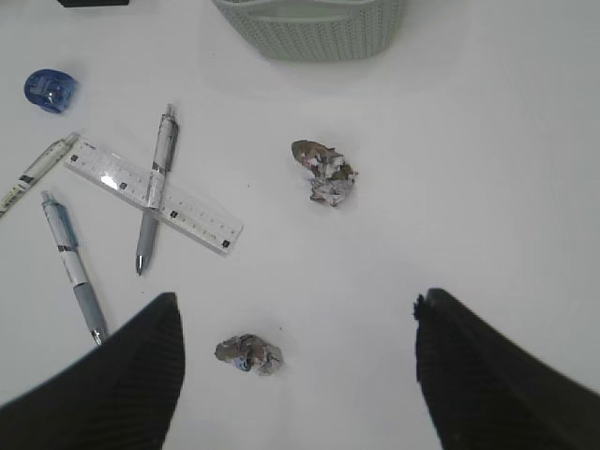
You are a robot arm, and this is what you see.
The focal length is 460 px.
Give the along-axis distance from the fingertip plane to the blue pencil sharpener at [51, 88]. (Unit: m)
About 0.33 m.
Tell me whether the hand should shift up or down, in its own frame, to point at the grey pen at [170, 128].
To aim directly at the grey pen at [170, 128], the end effector must shift, in its own frame, down.
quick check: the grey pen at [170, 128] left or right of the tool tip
My answer: left.
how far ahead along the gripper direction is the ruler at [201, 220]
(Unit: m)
About 0.24 m.
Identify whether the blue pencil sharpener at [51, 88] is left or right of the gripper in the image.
Confirmed: left.
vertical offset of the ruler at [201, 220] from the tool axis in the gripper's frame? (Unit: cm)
The up/down move of the end effector in its own frame that lines it up with the ruler at [201, 220] is 9 cm down.
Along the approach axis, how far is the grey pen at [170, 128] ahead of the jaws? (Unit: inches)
Roughly 12 in ahead of the tips.
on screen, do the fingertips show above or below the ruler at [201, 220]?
The fingertips appear below the ruler at [201, 220] in the frame.
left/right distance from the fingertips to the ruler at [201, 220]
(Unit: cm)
7 cm left to line up with the ruler at [201, 220].
